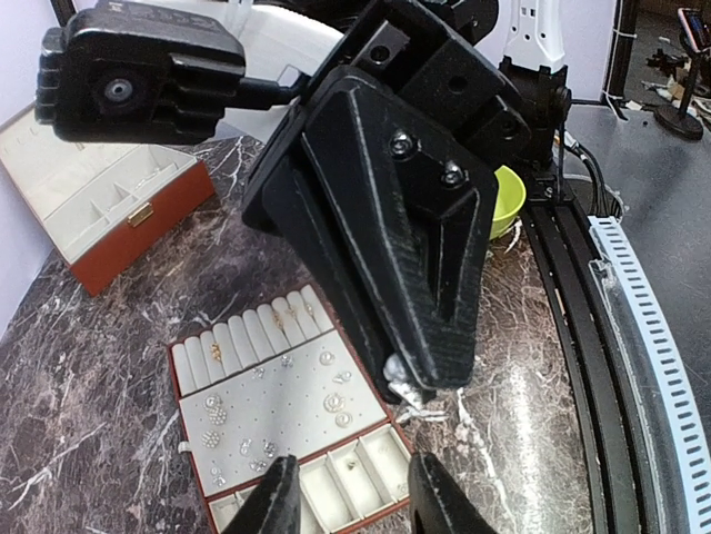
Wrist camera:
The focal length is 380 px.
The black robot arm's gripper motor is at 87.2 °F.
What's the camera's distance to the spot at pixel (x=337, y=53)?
10.4 cm.
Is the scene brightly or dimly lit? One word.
Brightly
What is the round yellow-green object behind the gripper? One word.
Bowl
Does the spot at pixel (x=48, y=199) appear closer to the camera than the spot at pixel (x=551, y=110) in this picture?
No.
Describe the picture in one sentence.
A black robot gripper holds a small shiny item over a dark marble tabletop, near an open jewelry box and a tray of earrings and rings.
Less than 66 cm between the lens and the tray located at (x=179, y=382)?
Yes.
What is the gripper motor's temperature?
87.2 °F
